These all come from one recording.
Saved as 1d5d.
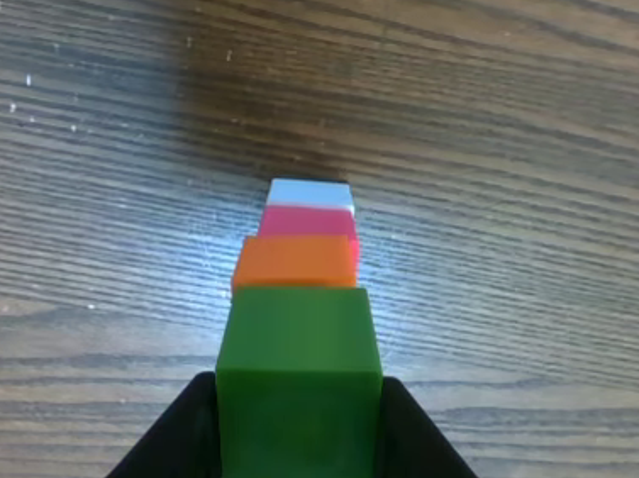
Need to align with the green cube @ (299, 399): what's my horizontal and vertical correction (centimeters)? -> 0.0 centimetres to the right / 1.1 centimetres up
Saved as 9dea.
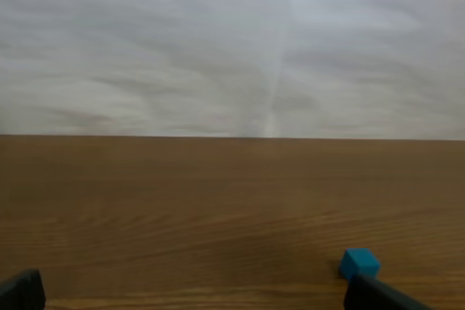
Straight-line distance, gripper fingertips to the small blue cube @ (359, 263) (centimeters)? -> 29.1 centimetres
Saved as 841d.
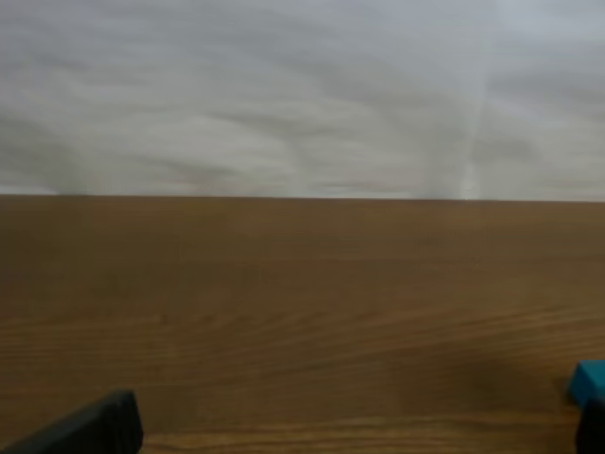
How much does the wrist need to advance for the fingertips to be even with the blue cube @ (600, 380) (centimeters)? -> 19.0 centimetres
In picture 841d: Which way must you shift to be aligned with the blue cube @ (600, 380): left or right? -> right
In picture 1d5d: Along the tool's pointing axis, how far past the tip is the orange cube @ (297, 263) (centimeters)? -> 2.7 centimetres
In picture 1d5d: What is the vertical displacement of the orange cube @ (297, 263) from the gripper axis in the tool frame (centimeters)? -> 1.3 centimetres up
